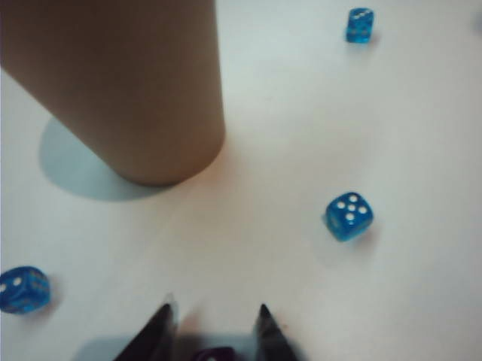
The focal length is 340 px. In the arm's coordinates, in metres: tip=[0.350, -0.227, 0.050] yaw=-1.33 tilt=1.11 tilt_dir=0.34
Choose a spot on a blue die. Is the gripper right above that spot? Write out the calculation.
Blue die: at (24, 285)
Going straight down, the gripper lands at: (225, 328)
Gap right in the image ≈ -0.062 m
Gap up in the image ≈ 0.010 m
Image right, in the arm's axes = (cos(yaw), sin(yaw)) = (cos(-1.33), sin(-1.33)) = (0.238, -0.971)
Image up, in the arm's axes = (-sin(yaw), cos(yaw)) = (0.971, 0.238)
Move = gap right × image right + gap up × image up = -0.062 × (0.238, -0.971) + 0.010 × (0.971, 0.238) = (-0.005, 0.063) m
New position = tip + move = (0.350, -0.227) + (-0.005, 0.063) = (0.345, -0.164) m
Length of the move = √((-0.005)² + 0.063²) = 0.063 m
Lined up (within 0.02 m)? 0.063 ≥ 0.02, so no
